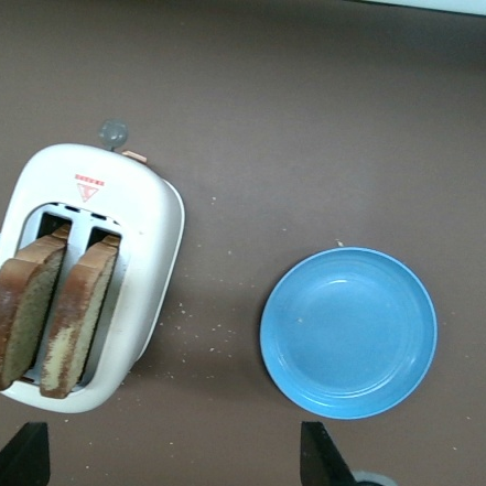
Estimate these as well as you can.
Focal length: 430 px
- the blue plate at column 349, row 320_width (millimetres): 197
